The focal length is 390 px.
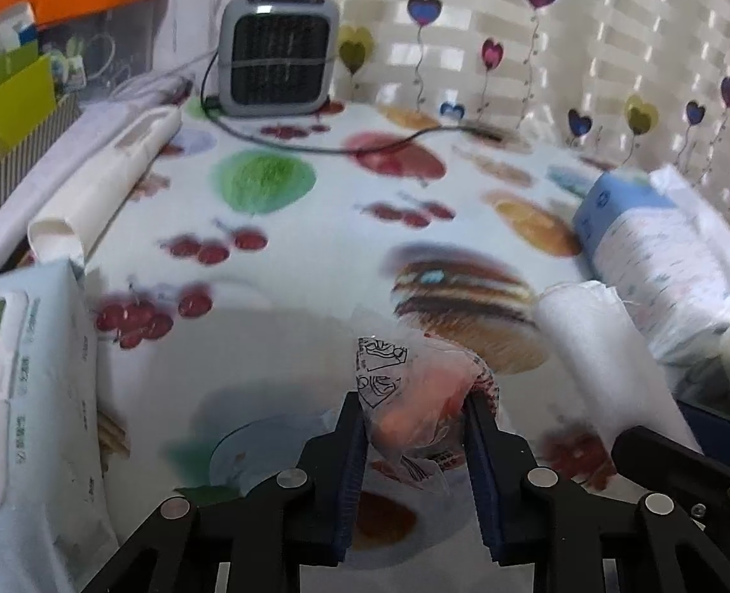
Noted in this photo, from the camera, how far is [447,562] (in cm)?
12.3

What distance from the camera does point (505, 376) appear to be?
0.19 m

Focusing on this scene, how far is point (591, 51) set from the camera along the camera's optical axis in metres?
0.44

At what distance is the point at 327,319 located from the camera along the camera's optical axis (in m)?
0.20

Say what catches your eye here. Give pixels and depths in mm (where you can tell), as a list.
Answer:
- grey fan heater [280,55]: 323 mm
- clear plastic packet [414,398]
- fruit-print tablecloth [299,265]: 225 mm

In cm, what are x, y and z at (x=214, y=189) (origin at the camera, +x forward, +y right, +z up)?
(27.2, -11.4, 8.0)

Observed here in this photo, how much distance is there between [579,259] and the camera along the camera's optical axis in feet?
0.88

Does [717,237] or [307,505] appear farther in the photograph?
[717,237]

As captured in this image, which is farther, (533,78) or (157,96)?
(533,78)

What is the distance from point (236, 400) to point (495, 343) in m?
0.14

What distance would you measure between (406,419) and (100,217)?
23.3cm

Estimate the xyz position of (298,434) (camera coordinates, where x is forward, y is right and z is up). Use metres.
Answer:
(0.156, -0.029, -0.058)

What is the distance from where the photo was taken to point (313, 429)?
159 millimetres

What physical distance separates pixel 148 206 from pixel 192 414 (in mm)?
169

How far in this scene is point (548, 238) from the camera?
0.28 metres

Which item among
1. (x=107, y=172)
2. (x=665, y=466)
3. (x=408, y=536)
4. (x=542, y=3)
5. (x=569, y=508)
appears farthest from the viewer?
(x=542, y=3)

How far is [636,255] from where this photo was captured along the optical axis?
20.3 centimetres

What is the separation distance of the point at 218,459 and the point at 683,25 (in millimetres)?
788
